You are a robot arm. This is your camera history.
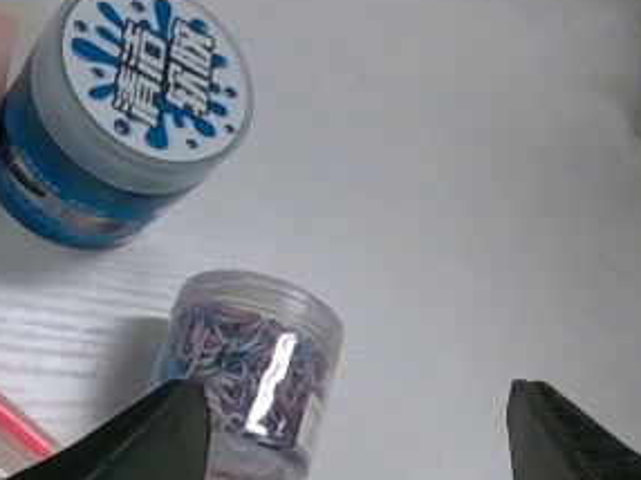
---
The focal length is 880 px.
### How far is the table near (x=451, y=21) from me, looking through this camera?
47.6 centimetres

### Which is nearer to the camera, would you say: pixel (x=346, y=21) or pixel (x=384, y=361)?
Pixel (x=384, y=361)

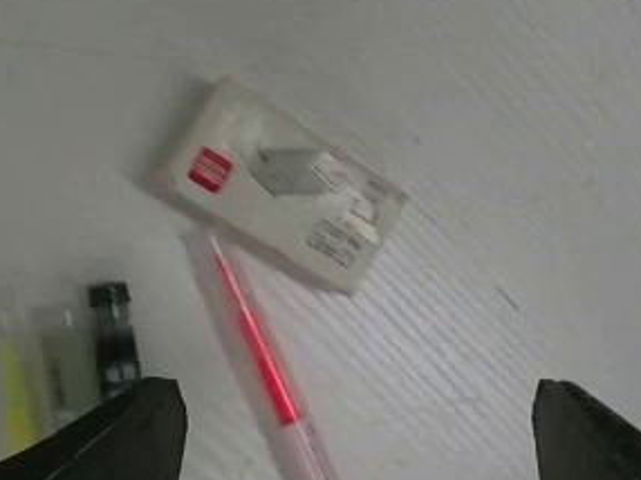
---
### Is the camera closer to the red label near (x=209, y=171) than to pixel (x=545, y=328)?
Yes

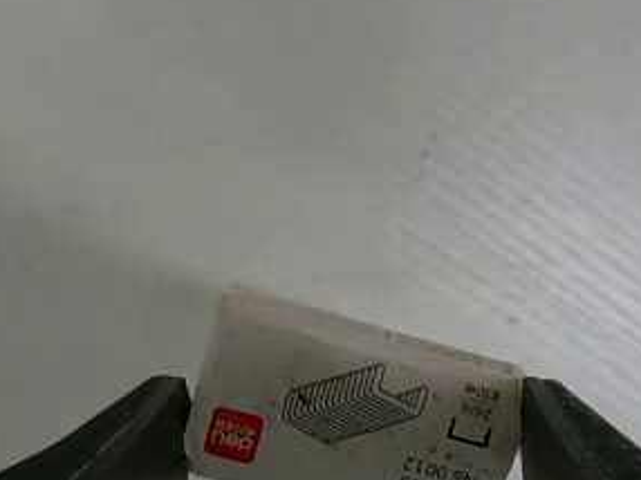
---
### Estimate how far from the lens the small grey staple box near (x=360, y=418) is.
13.9 centimetres

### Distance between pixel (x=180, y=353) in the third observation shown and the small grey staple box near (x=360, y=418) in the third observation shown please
7.3 centimetres

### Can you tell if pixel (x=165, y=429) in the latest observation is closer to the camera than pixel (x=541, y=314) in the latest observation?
Yes

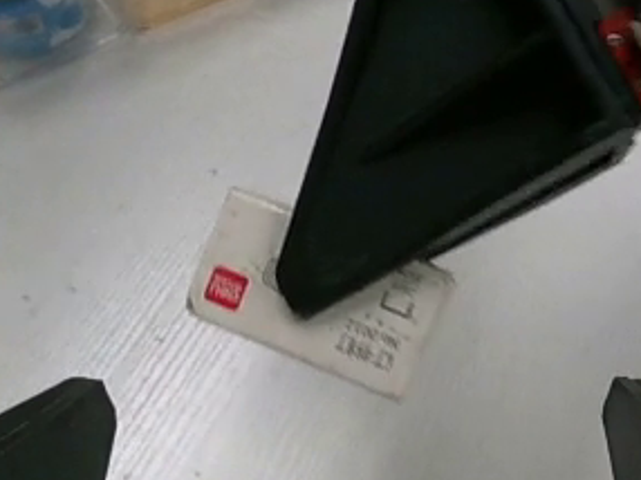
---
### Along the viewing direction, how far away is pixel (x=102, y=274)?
39.0 centimetres

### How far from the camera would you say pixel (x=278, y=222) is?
19.8 centimetres

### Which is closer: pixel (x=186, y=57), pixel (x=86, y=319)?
Pixel (x=86, y=319)

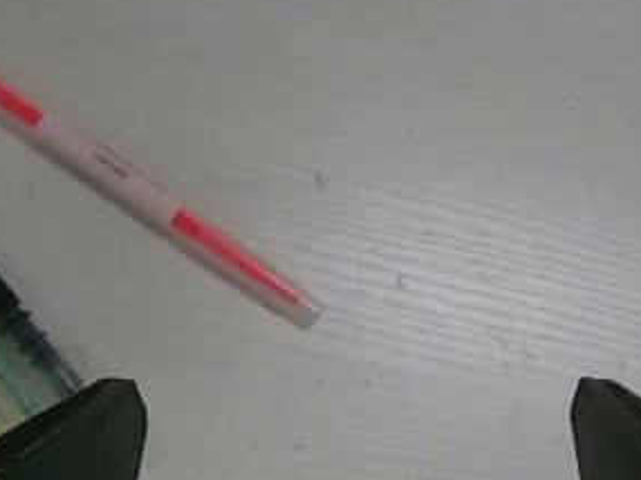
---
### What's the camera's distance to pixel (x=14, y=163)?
27.0 centimetres

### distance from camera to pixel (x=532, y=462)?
27.3 centimetres

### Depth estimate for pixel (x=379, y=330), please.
27.6 centimetres

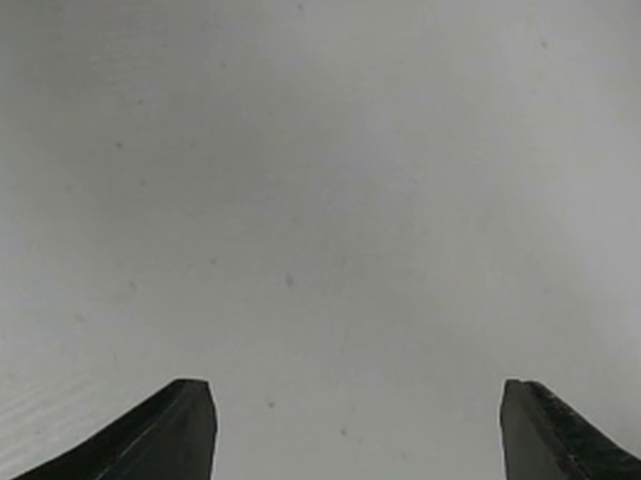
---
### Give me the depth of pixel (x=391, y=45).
43.5 centimetres

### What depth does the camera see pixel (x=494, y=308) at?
42.6 centimetres

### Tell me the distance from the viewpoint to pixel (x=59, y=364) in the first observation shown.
28.8 centimetres

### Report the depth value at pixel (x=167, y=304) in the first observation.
31.8 centimetres

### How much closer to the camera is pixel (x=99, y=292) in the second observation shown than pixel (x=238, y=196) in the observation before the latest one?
7.1 centimetres

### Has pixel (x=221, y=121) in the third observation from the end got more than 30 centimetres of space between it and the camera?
Yes

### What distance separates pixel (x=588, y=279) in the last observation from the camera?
49.0 centimetres

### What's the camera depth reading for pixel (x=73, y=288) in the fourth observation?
38.6 centimetres

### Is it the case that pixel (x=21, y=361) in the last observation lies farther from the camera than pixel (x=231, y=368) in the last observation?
No

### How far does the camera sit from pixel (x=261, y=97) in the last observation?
36.9 centimetres

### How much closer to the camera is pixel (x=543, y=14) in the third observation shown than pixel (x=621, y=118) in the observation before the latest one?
10.2 centimetres

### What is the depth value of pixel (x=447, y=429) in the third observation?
13.8 centimetres

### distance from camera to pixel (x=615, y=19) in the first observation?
58.6 centimetres

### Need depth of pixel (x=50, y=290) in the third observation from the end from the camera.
38.4 centimetres

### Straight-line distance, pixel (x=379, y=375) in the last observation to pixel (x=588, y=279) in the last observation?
18.2 centimetres

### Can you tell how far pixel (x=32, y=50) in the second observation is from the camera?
20.8 centimetres

